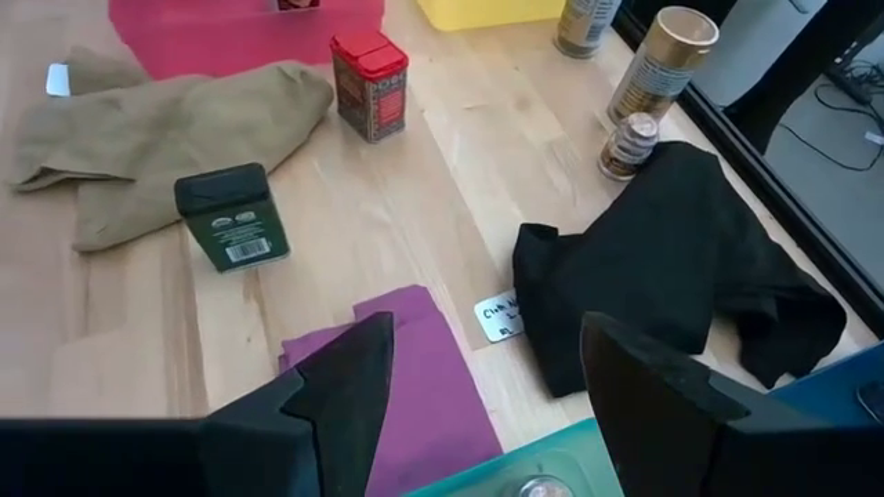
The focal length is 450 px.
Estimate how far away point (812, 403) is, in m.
0.346
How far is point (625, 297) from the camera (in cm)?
33.8
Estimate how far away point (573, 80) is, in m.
0.527
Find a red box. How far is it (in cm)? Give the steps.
Location: (369, 84)
Opposite edges: (366, 30), (379, 140)
Size in pixels = sqrt((379 - 366)^2 + (140 - 30)^2) = 111 px
Physical size ≈ 9.6 cm
Distance from the camera = focal length * physical size / size in pixels = 450 * 9.6 / 111 = 38.9 cm
